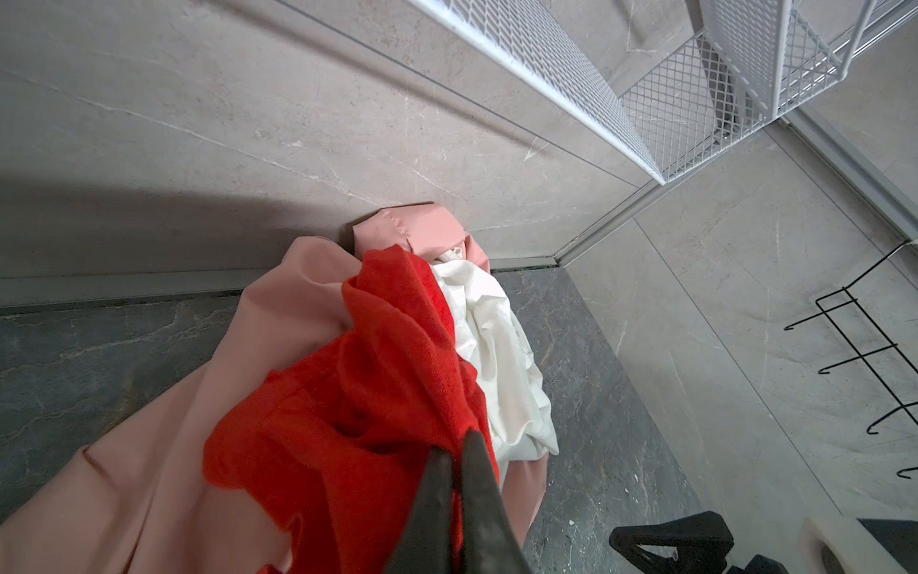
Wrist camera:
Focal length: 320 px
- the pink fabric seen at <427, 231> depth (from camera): 34.7 centimeters
